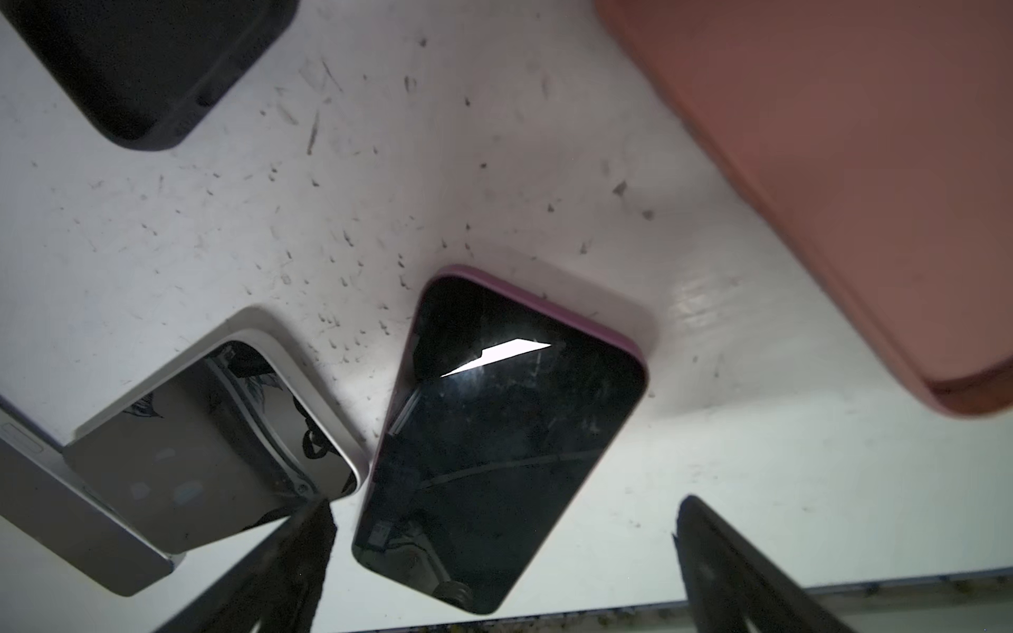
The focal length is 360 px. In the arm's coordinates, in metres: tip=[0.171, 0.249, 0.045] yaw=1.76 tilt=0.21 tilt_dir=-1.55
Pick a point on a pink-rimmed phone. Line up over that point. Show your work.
Pink-rimmed phone: at (510, 418)
Spot straight below the gripper: (518, 436)
Gap right in the picture: about -0.003 m
Gap up in the picture: about 0.007 m
Picture right, in the arm's axes = (cos(yaw), sin(yaw)) = (cos(1.76), sin(1.76)) = (-0.188, 0.982)
Picture up, in the arm's axes = (-sin(yaw), cos(yaw)) = (-0.982, -0.188)
Move = gap right * picture right + gap up * picture up = -0.003 * (-0.188, 0.982) + 0.007 * (-0.982, -0.188) = (-0.006, -0.004) m
New position = tip + move = (0.171, 0.249) + (-0.006, -0.004) = (0.165, 0.245) m
Length of the move = sqrt((-0.006)^2 + (-0.004)^2) = 0.007 m
Lined up before the move (within 0.02 m)? 0.007 < 0.02, so yes
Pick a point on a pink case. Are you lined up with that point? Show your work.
Pink case: at (821, 164)
Spot straight below the gripper: (518, 436)
Gap right in the picture: about 0.070 m
Gap up in the picture: about 0.079 m
Picture right, in the arm's axes = (cos(yaw), sin(yaw)) = (cos(1.76), sin(1.76)) = (-0.188, 0.982)
Picture up, in the arm's axes = (-sin(yaw), cos(yaw)) = (-0.982, -0.188)
Move = gap right * picture right + gap up * picture up = 0.070 * (-0.188, 0.982) + 0.079 * (-0.982, -0.188) = (-0.091, 0.054) m
New position = tip + move = (0.171, 0.249) + (-0.091, 0.054) = (0.080, 0.303) m
Length of the move = sqrt((-0.091)^2 + 0.054^2) = 0.106 m
Lined up (within 0.02 m)? 0.106 >= 0.02, so no
